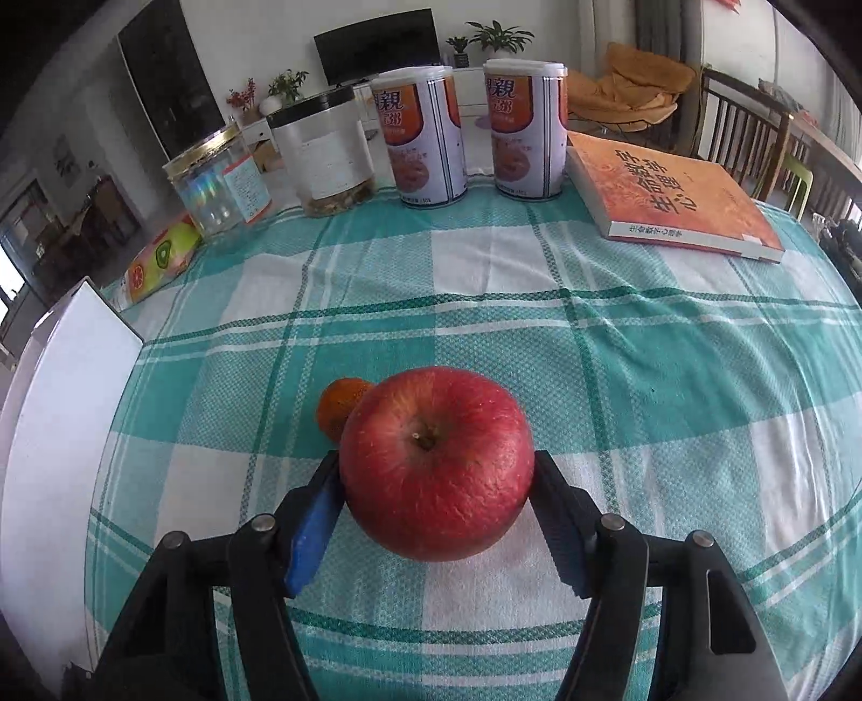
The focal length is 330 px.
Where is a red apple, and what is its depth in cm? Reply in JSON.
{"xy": [435, 461], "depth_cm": 9.0}
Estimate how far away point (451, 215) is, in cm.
24.4
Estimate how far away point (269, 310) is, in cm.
21.6
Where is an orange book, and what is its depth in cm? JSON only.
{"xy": [641, 196], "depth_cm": 19.5}
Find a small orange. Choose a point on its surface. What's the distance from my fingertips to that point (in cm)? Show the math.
Where the fingertips would meet: at (439, 462), depth: about 12.9 cm
Small orange: at (342, 395), depth: about 14.0 cm
Forward = object depth - fingertip depth = 14.0 - 12.9 = 1.1 cm
Right of the fingertips: about -4.2 cm
Down from the fingertips: about -2.6 cm
Distance = sqrt(forward^2 + right^2 + down^2) = sqrt(1.1^2 + (-4.2)^2 + (-2.6)^2) = 5.1 cm
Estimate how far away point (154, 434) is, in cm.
17.6
